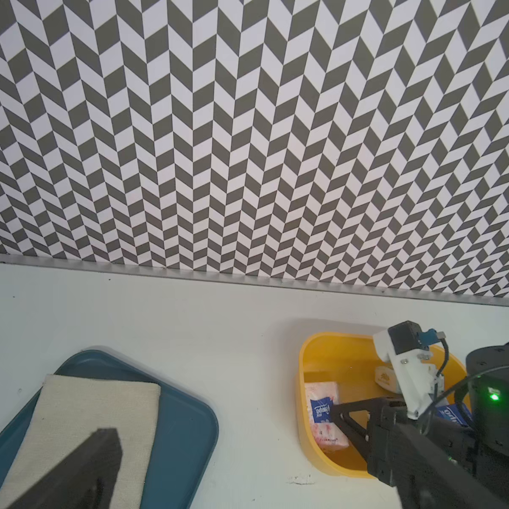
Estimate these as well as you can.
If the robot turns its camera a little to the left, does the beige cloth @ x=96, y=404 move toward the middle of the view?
yes
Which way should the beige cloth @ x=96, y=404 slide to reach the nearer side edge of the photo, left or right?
left
